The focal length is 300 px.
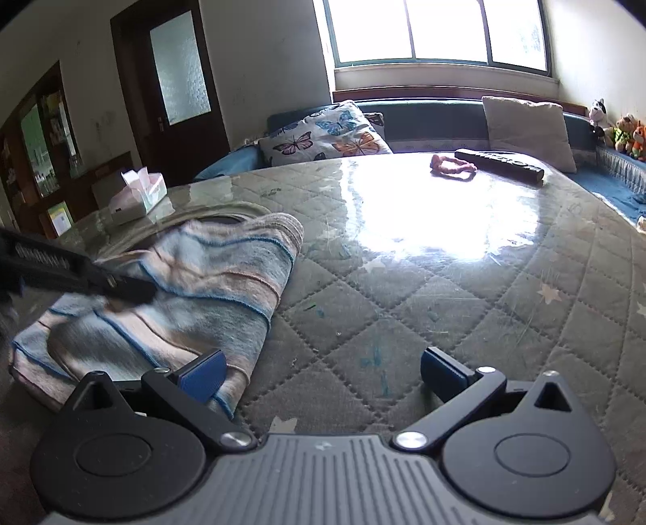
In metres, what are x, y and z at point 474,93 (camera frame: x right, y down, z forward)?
(1.121, -1.394, 1.696)

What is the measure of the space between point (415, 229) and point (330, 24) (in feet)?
8.798

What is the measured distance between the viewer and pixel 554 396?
0.064 metres

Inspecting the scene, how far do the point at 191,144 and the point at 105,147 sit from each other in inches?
35.66

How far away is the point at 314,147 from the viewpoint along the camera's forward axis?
1.425 metres

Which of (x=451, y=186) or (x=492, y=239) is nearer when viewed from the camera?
(x=492, y=239)

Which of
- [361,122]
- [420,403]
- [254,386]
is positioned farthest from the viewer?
[361,122]

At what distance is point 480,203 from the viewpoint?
0.308m

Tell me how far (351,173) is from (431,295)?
31.7cm

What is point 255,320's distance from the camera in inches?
7.23

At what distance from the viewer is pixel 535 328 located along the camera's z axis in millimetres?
155

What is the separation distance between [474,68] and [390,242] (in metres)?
2.593

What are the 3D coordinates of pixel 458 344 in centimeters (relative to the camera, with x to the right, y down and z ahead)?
(7.9, 3.7, 16.1)

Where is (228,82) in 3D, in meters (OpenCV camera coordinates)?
(-0.662, -1.379, 1.672)

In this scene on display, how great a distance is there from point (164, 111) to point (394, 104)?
1.942m

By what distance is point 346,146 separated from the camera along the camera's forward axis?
1.408 m

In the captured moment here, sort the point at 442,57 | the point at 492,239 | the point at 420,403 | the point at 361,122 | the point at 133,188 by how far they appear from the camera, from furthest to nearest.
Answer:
the point at 442,57
the point at 361,122
the point at 133,188
the point at 492,239
the point at 420,403

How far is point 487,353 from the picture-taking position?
150 mm

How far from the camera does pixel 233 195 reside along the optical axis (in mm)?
462

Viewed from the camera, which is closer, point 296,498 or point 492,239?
point 296,498

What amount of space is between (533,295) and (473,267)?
0.179 feet

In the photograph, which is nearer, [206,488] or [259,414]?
[206,488]

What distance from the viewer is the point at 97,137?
191.7cm
